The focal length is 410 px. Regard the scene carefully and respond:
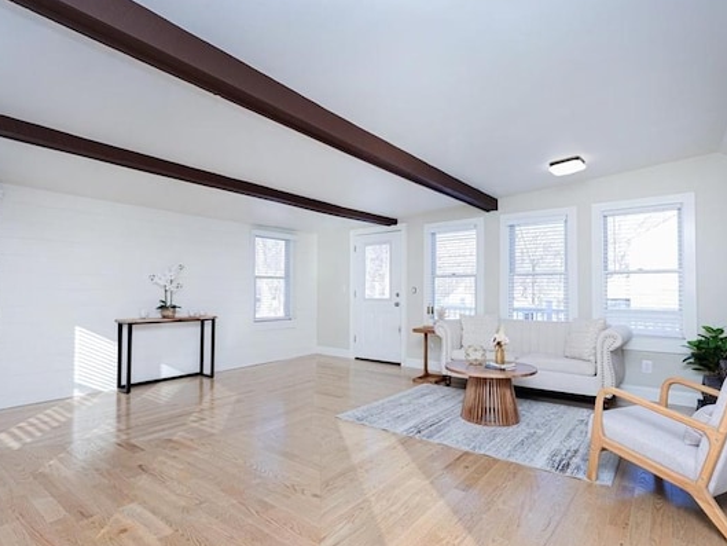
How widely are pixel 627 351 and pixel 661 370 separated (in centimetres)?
35

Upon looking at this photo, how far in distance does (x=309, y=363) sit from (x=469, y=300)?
2696 millimetres

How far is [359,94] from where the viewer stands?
8.52 ft

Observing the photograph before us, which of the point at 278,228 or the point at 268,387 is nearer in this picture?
the point at 268,387

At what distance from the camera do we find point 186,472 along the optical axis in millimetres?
2599

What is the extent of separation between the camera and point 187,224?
223 inches

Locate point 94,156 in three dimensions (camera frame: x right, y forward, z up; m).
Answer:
(-2.08, 3.24, 0.90)

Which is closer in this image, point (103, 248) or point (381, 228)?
point (103, 248)

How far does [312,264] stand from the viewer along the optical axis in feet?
24.7

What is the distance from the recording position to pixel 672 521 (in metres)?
1.95

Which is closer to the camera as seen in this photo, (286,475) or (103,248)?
(286,475)

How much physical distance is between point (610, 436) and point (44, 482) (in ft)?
11.0

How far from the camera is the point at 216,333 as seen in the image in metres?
5.92

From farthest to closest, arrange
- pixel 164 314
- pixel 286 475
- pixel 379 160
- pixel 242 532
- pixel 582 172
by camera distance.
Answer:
1. pixel 164 314
2. pixel 582 172
3. pixel 379 160
4. pixel 286 475
5. pixel 242 532

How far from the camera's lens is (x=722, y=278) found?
382cm

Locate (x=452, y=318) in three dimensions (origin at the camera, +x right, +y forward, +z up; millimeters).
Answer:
(1265, 5687, -641)

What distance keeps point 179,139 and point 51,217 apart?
2.34m

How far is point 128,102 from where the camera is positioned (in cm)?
265

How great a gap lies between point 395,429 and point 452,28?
2.82 metres

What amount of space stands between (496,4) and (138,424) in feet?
13.0

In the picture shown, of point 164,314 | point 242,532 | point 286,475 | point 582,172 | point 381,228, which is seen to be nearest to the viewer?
point 242,532

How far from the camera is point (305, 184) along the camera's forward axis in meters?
4.51

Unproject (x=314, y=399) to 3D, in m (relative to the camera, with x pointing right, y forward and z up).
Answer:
(-0.52, 4.35, -1.36)
